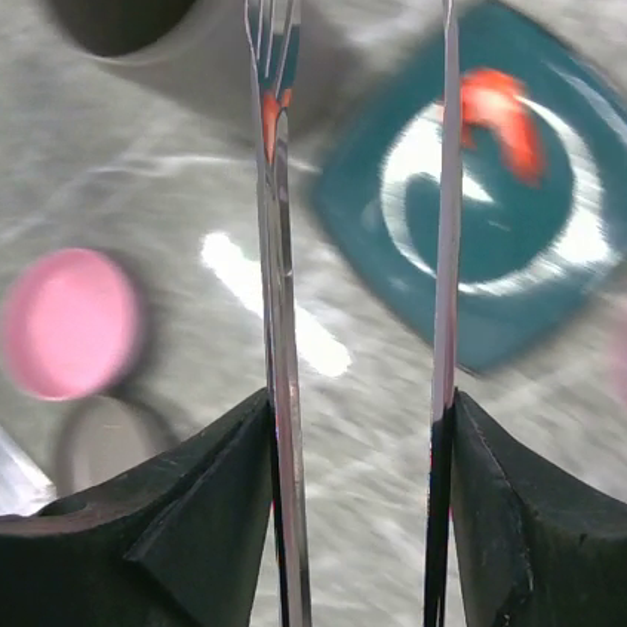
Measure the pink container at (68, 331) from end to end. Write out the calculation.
Real size ≈ 11.1 cm
Edge pixels: (70, 249), (70, 399)
Size in the image = 399 - 249 = 150 px
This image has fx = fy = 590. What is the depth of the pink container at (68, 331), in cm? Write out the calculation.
Distance from the camera = focal length × real size / size in the image = 590 × 11.1 / 150 = 43.7 cm
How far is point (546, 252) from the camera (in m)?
0.353
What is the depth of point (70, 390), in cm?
42.7
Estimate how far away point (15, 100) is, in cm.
45.2
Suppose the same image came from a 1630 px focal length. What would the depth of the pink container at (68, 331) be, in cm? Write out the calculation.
Distance from the camera = focal length × real size / size in the image = 1630 × 11.1 / 150 = 120.6 cm
